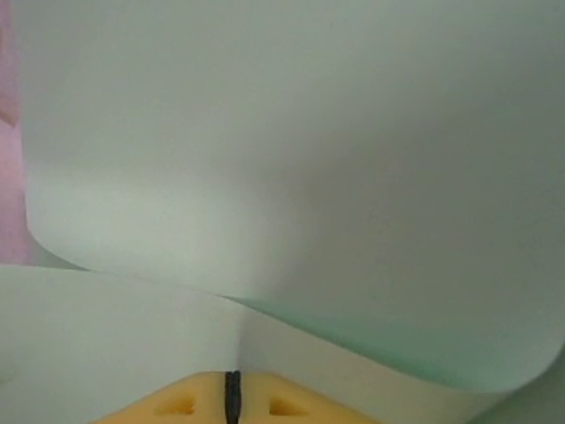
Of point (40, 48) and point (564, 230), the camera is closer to point (564, 230).
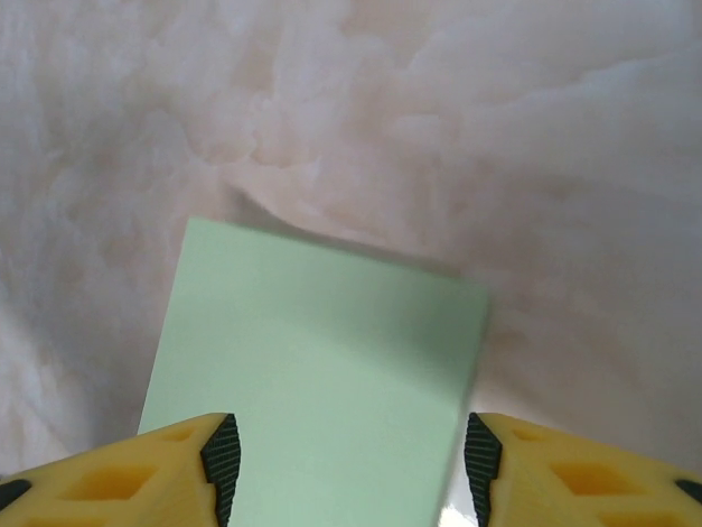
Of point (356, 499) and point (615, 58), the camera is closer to point (615, 58).
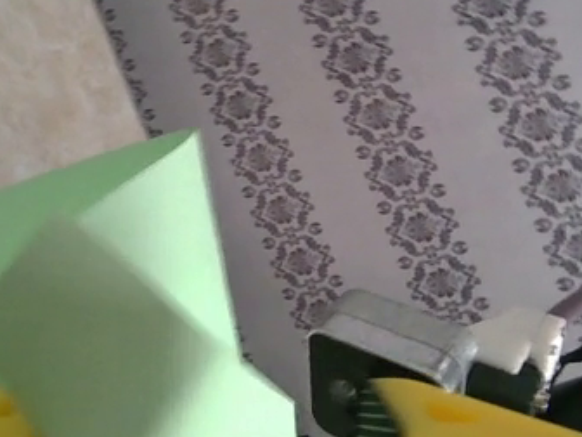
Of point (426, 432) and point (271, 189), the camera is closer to point (426, 432).
